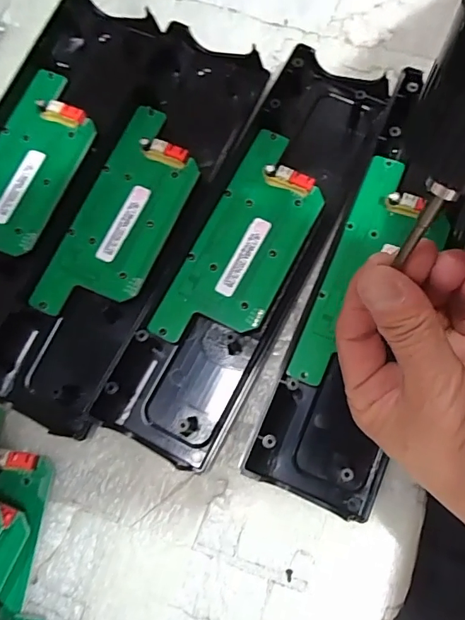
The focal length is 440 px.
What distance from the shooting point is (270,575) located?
0.213 m

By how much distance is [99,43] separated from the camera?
31.1 cm

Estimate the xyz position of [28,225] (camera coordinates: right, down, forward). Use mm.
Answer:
(-118, -48, 271)

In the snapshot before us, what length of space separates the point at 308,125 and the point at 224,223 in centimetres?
8.6

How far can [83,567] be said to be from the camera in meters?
0.226

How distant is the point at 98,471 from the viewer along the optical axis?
0.240 metres

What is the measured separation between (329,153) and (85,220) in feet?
0.498

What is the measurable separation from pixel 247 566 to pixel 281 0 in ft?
1.142

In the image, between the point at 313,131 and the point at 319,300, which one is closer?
the point at 319,300

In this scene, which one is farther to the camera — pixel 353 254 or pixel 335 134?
pixel 335 134

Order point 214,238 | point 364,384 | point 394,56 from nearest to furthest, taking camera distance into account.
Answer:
point 364,384
point 214,238
point 394,56

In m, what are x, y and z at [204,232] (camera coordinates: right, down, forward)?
(-0.015, -0.043, 0.260)

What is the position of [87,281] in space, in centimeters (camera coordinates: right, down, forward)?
(-8.1, -1.5, 25.8)

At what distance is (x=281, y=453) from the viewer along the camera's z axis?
0.740 ft

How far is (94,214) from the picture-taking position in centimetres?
27.0

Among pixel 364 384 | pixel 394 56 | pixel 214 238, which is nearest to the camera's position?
pixel 364 384

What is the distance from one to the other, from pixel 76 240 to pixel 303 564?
0.216 meters

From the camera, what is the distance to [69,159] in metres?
0.282

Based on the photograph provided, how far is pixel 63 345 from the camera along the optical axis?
0.852ft

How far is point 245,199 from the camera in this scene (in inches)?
10.33

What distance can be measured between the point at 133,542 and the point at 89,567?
0.084 ft

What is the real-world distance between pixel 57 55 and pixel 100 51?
0.027 metres
